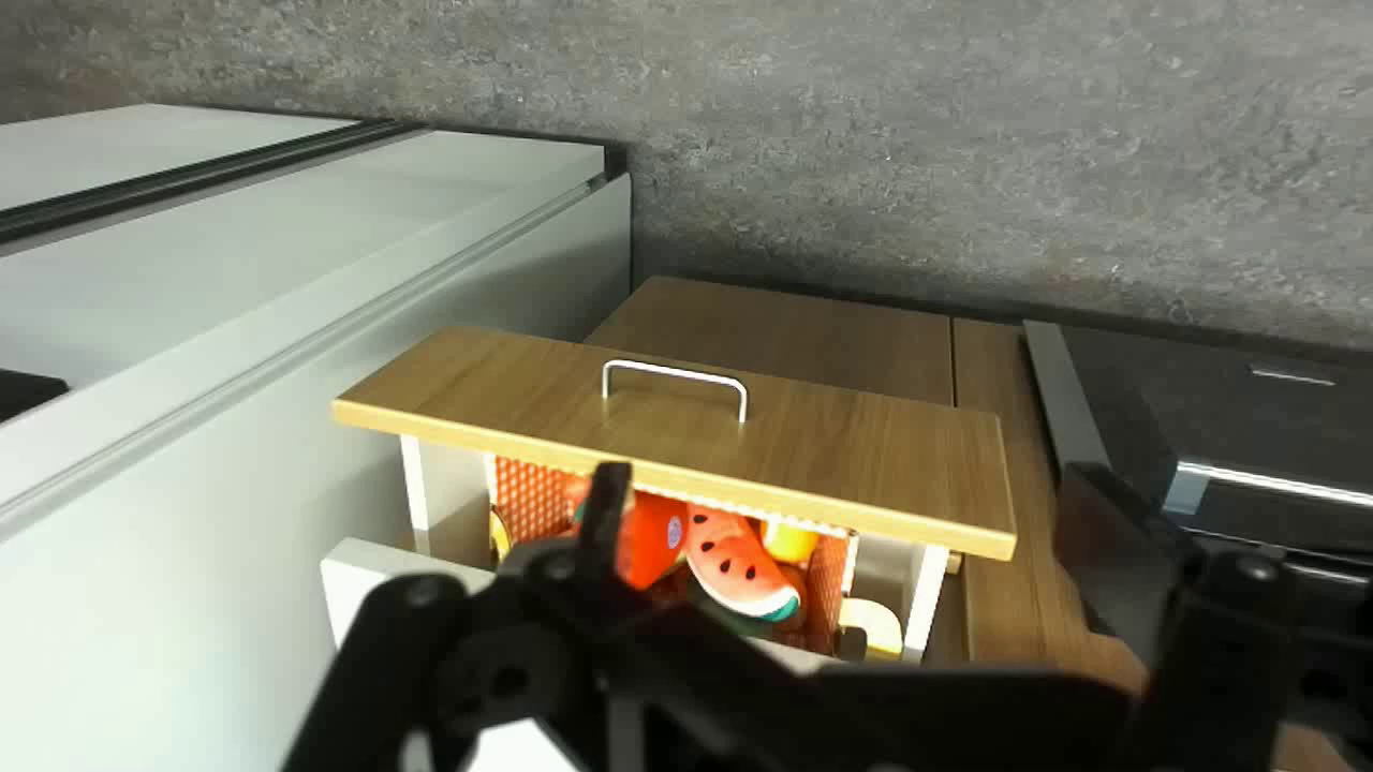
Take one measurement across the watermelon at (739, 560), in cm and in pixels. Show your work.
Physical size ≈ 5.2 cm
Edge pixels: (702, 588), (762, 545)
Apparent size = √((762 - 702)² + (588 - 545)²) = 74 px
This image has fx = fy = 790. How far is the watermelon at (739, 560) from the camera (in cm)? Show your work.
Distance = focal length · physical size / apparent size = 790 · 5.2 / 74 = 55.5 cm
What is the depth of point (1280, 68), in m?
0.990
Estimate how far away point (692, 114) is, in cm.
122.5
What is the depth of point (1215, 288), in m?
1.115
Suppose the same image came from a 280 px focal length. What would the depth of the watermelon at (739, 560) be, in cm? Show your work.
Distance = focal length · physical size / apparent size = 280 · 5.2 / 74 = 19.7 cm
